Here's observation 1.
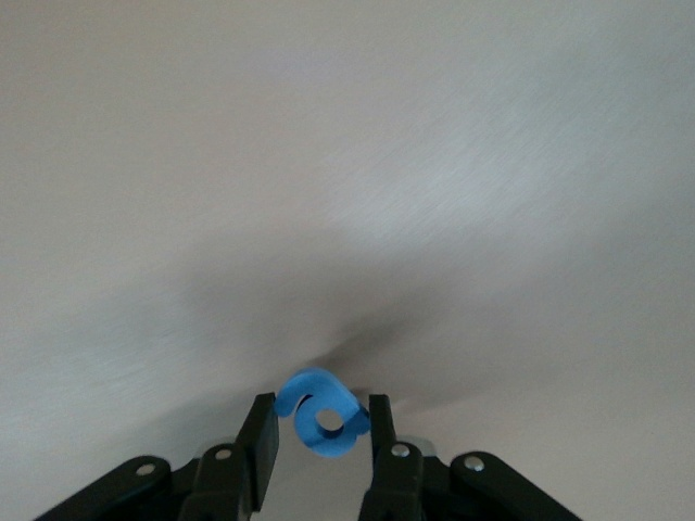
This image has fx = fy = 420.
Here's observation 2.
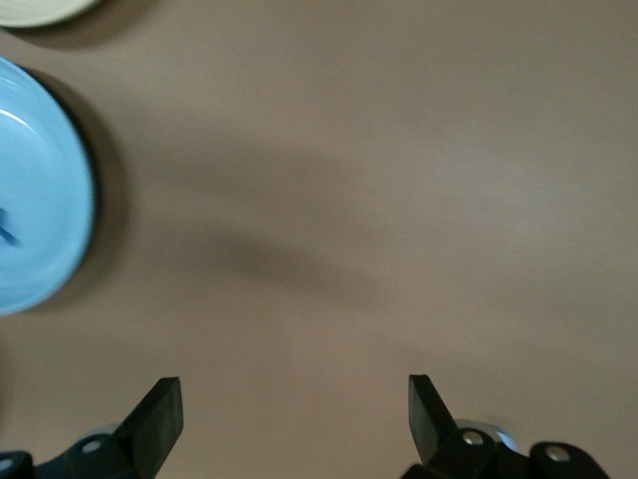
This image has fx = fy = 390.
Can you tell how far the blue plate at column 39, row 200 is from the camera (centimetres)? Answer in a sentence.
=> The depth is 29.5 cm.
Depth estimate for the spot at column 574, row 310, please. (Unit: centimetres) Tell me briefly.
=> Around 28.5 cm.
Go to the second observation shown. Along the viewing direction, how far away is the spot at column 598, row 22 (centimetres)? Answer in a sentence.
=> The depth is 25.1 cm.
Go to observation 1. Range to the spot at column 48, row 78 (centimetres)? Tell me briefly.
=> 16.8 cm or so.
